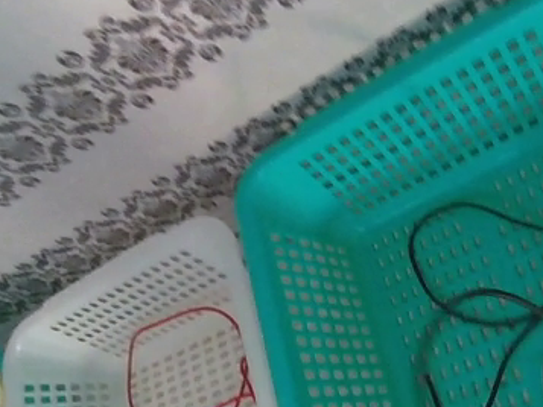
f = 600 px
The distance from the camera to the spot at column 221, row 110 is 41.5 centimeters.
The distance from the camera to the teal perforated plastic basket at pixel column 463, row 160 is 42.0 centimeters.
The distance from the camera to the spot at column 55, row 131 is 40.2 centimeters.
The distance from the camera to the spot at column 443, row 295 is 41.1 centimeters.
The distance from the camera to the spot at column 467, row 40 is 34.8 centimeters.
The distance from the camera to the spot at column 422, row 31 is 38.4 centimeters.
